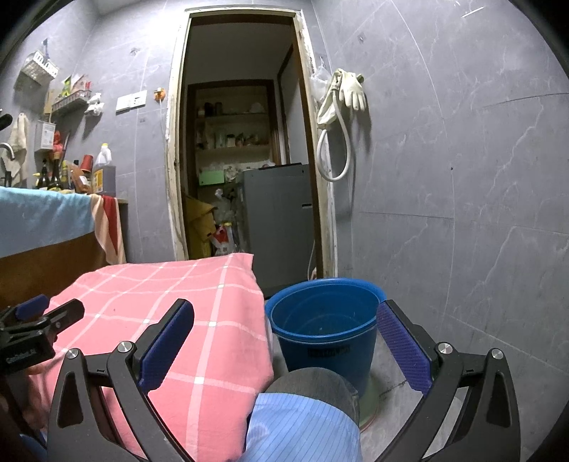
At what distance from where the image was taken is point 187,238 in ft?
3.307

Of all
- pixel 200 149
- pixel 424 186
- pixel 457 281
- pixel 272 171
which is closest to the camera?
pixel 457 281

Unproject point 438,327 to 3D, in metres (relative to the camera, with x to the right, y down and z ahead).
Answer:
(0.517, 0.299, 0.541)

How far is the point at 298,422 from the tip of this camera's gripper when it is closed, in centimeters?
11.5

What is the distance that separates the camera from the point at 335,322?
0.575 m

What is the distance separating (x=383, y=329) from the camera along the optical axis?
0.327 ft

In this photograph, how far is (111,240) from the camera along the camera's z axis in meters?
0.622

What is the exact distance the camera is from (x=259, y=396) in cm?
17.4

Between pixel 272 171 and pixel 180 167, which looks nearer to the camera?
pixel 180 167

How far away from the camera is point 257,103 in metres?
2.064

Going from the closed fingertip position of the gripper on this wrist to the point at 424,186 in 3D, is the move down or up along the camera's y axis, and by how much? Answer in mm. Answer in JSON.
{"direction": "up", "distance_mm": 199}

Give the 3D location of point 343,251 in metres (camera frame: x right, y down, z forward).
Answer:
(0.313, 0.076, 1.087)

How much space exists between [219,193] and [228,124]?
843mm

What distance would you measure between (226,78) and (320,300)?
245.6 centimetres

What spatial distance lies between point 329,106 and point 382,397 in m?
1.110

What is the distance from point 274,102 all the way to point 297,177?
4.158ft

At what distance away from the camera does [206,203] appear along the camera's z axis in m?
1.789

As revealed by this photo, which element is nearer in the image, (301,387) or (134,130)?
(301,387)

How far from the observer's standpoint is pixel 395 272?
0.771 m

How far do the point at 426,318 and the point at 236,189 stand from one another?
4.942ft

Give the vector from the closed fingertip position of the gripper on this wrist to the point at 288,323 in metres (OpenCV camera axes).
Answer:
(0.016, 0.187, 0.405)

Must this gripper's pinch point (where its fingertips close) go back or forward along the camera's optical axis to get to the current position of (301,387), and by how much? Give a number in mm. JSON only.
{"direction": "forward", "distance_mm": 45}

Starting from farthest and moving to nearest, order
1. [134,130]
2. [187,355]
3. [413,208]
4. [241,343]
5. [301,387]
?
[134,130] > [413,208] > [241,343] > [187,355] > [301,387]

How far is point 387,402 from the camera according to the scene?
0.409 meters

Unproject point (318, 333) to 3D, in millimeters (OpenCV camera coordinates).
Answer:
(105, 277, 581)

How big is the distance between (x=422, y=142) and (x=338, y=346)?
63.3cm

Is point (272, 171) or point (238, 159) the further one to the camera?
point (238, 159)
